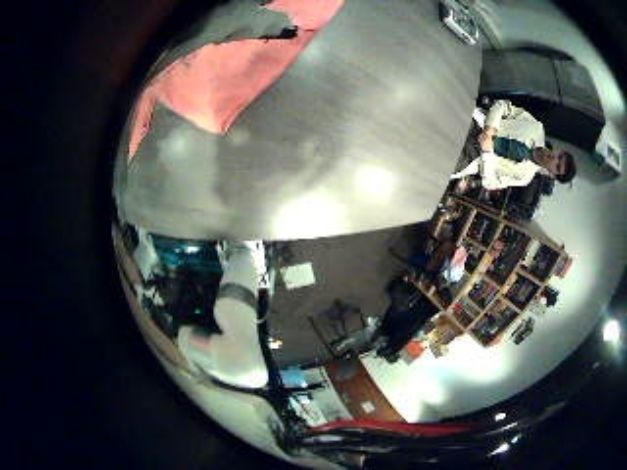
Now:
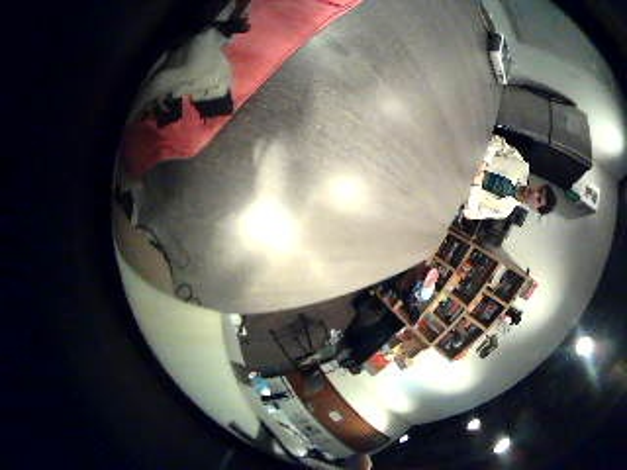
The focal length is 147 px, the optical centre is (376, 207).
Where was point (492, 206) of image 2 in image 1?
[511, 173]
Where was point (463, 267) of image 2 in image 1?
[495, 246]
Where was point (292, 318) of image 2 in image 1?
[329, 304]
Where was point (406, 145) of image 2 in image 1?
[355, 114]
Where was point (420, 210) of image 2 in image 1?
[391, 163]
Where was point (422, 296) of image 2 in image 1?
[451, 277]
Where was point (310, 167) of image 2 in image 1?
[292, 137]
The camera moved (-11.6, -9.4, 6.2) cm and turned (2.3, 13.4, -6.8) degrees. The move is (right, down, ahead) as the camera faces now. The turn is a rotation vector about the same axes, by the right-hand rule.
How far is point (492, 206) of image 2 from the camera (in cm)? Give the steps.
In image 1: (511, 173)
Lens distortion: too large to triangulate
Depth ≈ 84.4 cm
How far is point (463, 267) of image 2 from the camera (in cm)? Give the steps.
In image 1: (495, 246)
Lens distortion: too large to triangulate
Depth ≈ 153.4 cm
